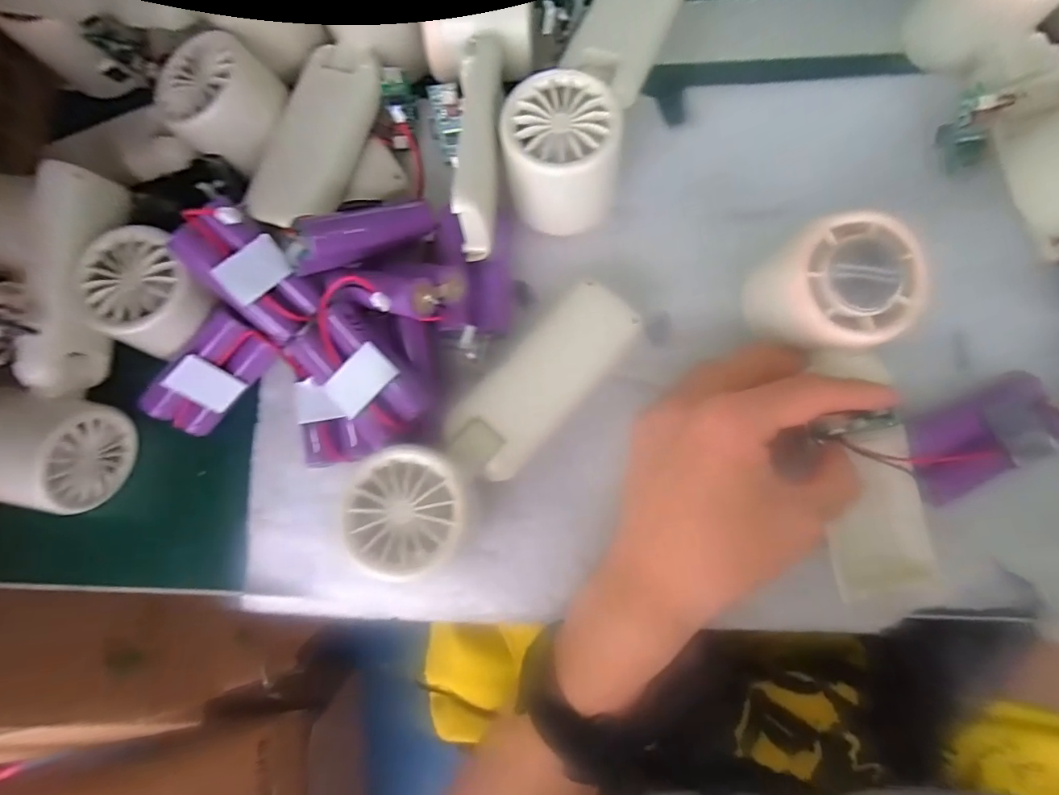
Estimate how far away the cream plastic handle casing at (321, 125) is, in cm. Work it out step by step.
Edges: (359, 49), (281, 227)
Physical size: about 9.9 cm
Apparent size = sqrt((359 - 281)^2 + (227 - 49)^2) = 194 px
Focal length: about 530 px
Distance = focal length * physical size / apparent size = 530 * 9.9 / 194 = 27.0 cm
